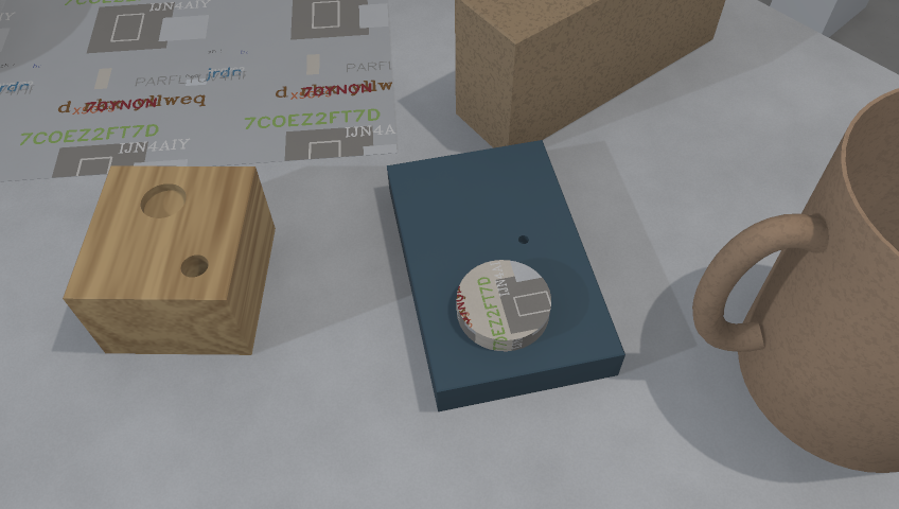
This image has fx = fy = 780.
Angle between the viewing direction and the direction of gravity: 36 degrees
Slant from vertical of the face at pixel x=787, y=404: 1 degree
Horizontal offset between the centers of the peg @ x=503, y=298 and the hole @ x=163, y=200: 13 cm
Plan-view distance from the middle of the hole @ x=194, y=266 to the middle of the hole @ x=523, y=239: 12 cm
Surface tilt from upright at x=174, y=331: 0 degrees
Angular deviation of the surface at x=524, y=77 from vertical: 0 degrees
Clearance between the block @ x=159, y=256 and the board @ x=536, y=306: 5 cm
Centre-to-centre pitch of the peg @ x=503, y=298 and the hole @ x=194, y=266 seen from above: 11 cm
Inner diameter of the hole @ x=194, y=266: 1 cm
